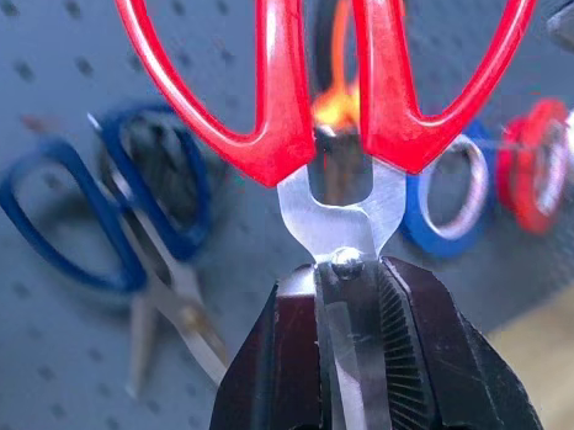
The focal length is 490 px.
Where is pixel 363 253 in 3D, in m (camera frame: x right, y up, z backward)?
(0.016, -0.008, -0.101)

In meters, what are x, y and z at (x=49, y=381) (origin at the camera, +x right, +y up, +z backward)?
(-0.131, -0.092, -0.266)

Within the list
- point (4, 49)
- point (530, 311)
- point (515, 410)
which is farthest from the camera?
point (530, 311)

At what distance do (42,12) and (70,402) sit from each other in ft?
0.68

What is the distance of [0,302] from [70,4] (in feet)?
0.48

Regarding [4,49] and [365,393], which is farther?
[4,49]

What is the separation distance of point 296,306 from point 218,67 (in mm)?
219

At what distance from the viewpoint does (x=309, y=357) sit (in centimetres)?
6.7

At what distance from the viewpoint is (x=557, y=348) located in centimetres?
45.8

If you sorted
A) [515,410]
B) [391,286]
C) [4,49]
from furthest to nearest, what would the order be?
1. [4,49]
2. [391,286]
3. [515,410]

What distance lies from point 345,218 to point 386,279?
0.053 feet

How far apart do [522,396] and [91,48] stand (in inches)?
9.35

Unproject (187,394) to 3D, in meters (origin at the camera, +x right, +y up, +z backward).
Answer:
(-0.065, -0.119, -0.317)

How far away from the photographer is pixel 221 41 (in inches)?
10.65

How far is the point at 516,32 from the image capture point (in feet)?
0.33

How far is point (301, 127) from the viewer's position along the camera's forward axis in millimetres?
97

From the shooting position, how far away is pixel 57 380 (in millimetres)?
268

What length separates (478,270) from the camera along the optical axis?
45.6 centimetres

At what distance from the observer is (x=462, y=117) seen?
9.8 cm

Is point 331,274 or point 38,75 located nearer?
point 331,274

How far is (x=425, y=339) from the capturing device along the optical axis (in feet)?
0.23

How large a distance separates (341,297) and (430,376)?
37mm

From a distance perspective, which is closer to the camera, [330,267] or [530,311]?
[330,267]
